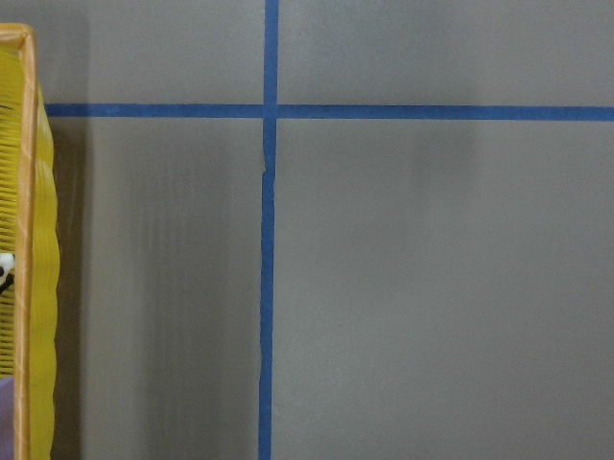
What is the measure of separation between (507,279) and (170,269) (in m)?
0.254

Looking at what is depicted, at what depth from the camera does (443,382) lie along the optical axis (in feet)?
1.102

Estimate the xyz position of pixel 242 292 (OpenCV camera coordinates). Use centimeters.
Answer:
(-5.0, 4.9, 33.9)

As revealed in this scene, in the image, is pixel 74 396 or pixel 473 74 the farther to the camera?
pixel 74 396

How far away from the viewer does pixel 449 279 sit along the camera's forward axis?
332 mm

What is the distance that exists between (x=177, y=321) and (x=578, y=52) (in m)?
0.358

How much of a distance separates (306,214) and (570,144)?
19.9 cm

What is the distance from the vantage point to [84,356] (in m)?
0.344

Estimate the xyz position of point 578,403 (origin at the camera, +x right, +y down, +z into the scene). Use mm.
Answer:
(204, 132, 333)

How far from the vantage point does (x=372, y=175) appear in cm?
33.0

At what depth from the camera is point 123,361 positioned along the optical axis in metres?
0.344

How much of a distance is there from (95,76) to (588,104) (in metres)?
0.365

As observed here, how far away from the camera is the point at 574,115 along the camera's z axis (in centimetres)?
32.2

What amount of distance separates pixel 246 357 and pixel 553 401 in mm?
234

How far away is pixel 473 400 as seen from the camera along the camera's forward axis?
0.336m

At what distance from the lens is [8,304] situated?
0.340 meters

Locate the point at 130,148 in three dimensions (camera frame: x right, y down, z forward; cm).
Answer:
(-13.4, -6.1, 33.5)

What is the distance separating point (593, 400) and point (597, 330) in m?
0.054

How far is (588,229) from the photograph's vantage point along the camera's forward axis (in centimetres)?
32.6
